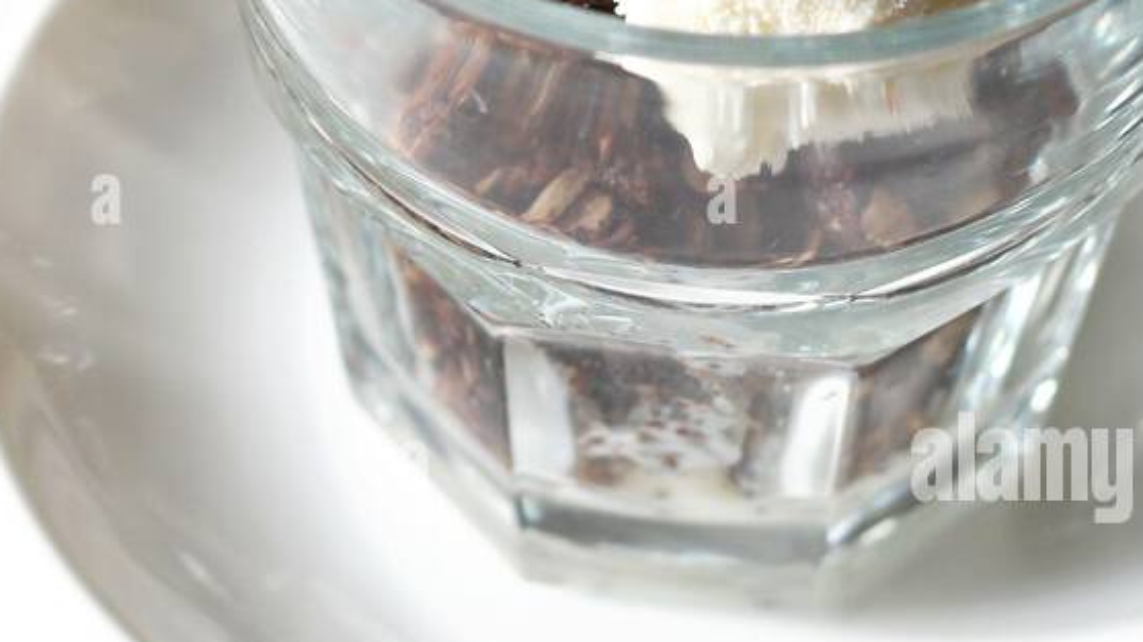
The estimated length of the faceted glass base near (667, 400) is 0.058 m.
The z-distance from the camera to the faceted glass base near (667, 400) is 0.386 m.
